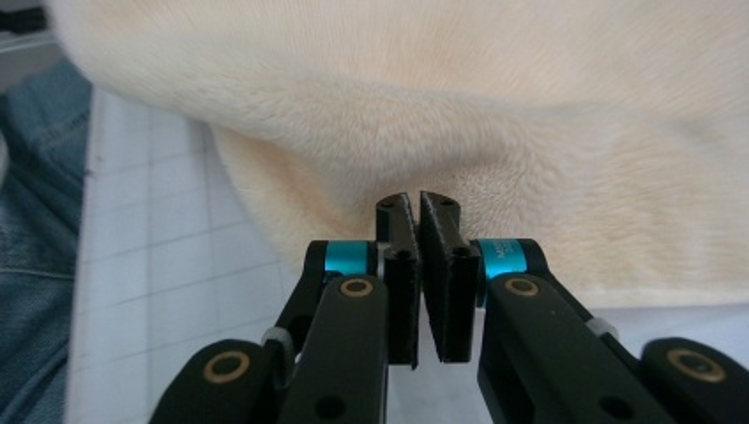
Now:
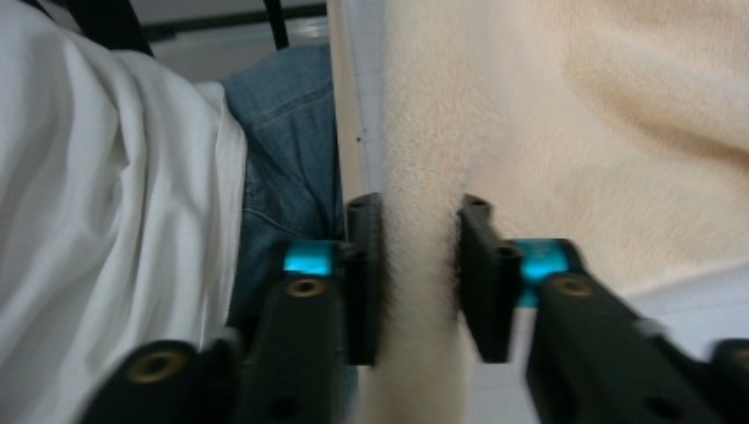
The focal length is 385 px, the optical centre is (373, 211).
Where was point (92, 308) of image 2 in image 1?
out of view
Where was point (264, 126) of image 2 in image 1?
[53, 145]
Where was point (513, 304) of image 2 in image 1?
on the gripper
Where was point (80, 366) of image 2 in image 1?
out of view
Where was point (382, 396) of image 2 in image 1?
out of view
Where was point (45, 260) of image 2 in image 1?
out of view
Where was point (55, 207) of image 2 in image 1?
out of view
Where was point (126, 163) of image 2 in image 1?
out of view
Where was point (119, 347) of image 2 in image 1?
out of view
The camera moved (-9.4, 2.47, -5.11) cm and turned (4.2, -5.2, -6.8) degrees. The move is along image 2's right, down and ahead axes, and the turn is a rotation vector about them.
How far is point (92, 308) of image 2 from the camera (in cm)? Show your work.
Same point in image 1: out of view, so can't triangulate
Depth by eye ≈ 19.3 cm
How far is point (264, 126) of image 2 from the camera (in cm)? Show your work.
Same point in image 1: (53, 145)
Lens distortion: small
With the camera's turn undone = (53, 145) rotated by (-4.2, 5.2, 6.8) degrees = (119, 145)
Shift in x = 119 − 264 = -145 px
Pixels from centre = 119 − 373 = -254 px
Depth = (focal length × move right − pixels from centre × move ahead) ÷ shift = (385 × (-9.4) − (-254) × (-5.11)) ÷ (-145) = (-3619 − 1297.94) ÷ (-145) = -4916.94 ÷ (-145) = 33.9 cm
